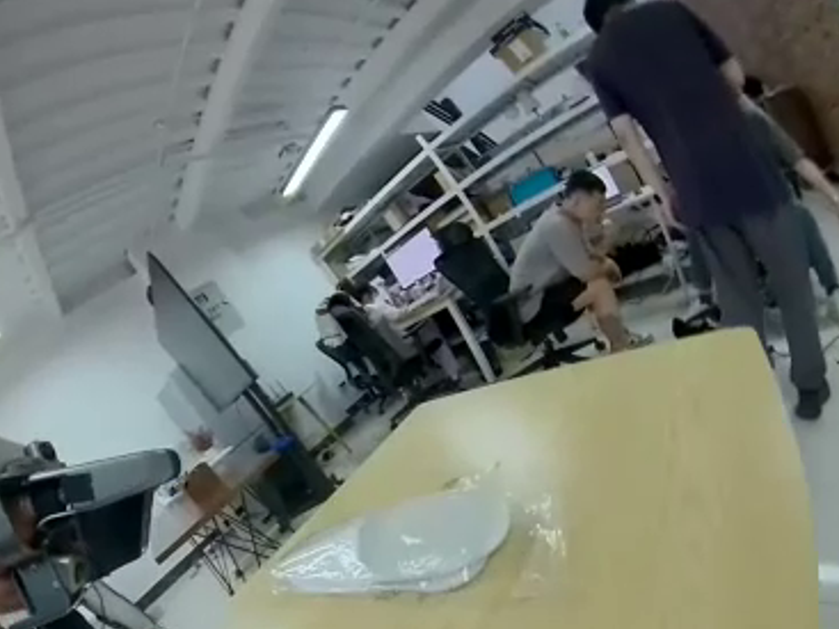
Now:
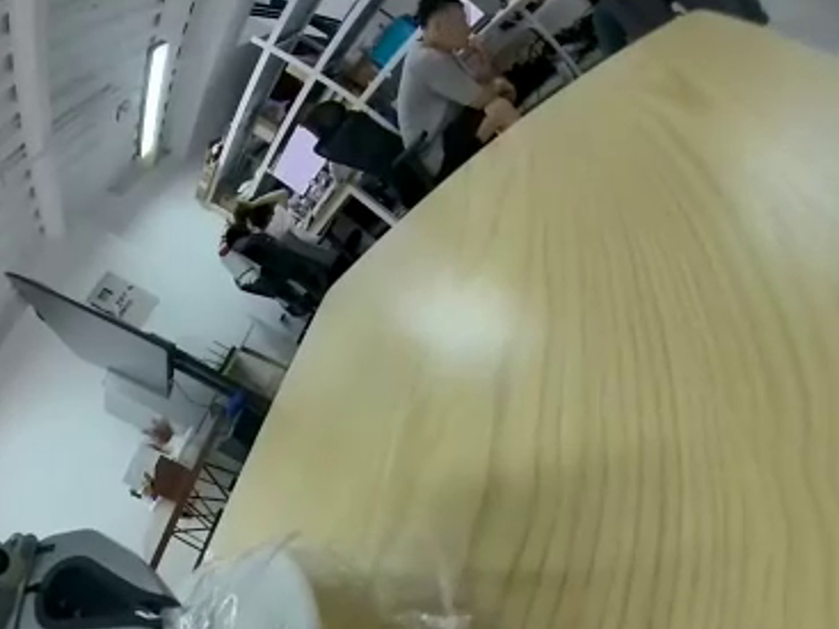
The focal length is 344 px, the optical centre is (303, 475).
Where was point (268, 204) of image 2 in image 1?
[374, 286]
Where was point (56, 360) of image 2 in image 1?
[135, 334]
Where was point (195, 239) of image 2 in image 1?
[296, 284]
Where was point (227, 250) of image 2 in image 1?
[325, 311]
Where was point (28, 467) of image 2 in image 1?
[65, 414]
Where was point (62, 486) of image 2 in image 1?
[88, 445]
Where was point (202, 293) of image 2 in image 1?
[283, 334]
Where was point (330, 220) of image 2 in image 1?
[420, 321]
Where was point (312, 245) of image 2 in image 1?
[397, 337]
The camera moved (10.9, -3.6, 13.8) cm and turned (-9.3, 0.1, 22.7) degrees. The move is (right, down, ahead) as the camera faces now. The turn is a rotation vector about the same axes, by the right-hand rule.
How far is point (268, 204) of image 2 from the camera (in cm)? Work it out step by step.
Same point in image 1: (374, 286)
Lens distortion: too large to triangulate
Depth ≈ 199.5 cm
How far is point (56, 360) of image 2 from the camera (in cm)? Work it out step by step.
Same point in image 1: (135, 334)
Lens distortion: too large to triangulate
Depth ≈ 268.9 cm
